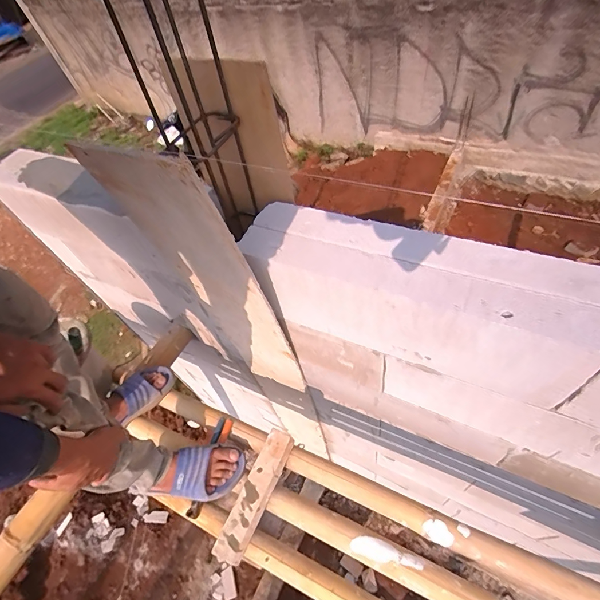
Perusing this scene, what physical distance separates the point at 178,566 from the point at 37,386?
236.6 cm

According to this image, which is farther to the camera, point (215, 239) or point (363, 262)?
point (363, 262)

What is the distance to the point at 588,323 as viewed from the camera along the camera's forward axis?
18.39 inches

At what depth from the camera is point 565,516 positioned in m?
0.94

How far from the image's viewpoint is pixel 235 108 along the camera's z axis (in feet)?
2.06

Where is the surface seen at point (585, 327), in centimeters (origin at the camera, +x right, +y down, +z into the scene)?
(37.2, 3.5, 46.6)

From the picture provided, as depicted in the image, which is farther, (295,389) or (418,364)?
(295,389)

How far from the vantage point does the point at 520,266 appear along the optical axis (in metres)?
0.53

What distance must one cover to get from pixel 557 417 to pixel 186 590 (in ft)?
8.02

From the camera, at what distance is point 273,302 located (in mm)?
748

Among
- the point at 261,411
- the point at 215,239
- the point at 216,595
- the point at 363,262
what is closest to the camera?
the point at 215,239

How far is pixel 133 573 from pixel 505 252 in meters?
2.78

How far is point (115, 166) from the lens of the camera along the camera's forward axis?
19.11 inches

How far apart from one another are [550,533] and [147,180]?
4.830 feet

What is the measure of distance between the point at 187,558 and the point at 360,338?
2.33 metres

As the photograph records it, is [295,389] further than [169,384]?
Yes

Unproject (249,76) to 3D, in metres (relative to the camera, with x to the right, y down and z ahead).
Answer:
(-0.081, -0.362, 0.579)

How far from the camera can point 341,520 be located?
757 millimetres

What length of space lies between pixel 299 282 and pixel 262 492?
1.558 ft

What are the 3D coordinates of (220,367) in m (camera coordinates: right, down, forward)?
(-0.316, 0.270, 1.423)

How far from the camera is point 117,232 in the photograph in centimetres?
85.4

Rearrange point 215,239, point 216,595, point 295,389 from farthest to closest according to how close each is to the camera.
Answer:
point 216,595 → point 295,389 → point 215,239

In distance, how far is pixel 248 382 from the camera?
4.483 feet
